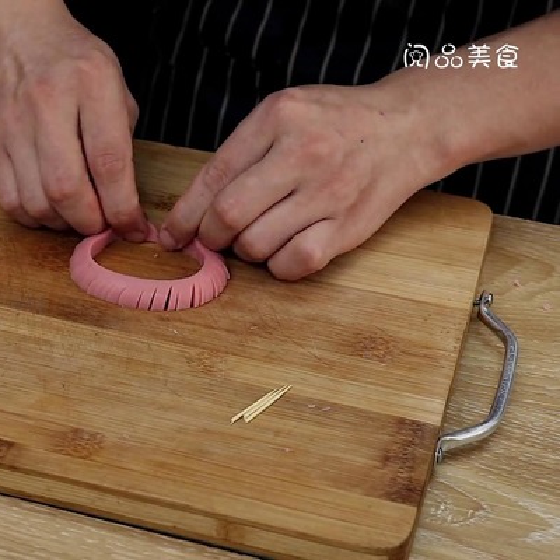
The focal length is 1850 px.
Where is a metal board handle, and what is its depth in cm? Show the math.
Location: (500, 392)
Endpoints: (438, 462), (490, 294)
Size in the image = √((490 - 438)² + (462 - 294)²) = 176 px
Physical size ≈ 8.5 cm
Depth = focal length · physical size / size in the image = 1850 · 8.5 / 176 = 89.3 cm
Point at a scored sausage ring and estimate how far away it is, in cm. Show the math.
Location: (147, 287)
Endpoints: (70, 269), (226, 286)
Size in the image = √((226 - 70)² + (286 - 269)²) = 157 px
Physical size ≈ 8.1 cm
Depth = focal length · physical size / size in the image = 1850 · 8.1 / 157 = 95.4 cm
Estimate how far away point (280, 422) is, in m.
0.87
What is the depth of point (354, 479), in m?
0.84
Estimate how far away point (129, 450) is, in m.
0.85
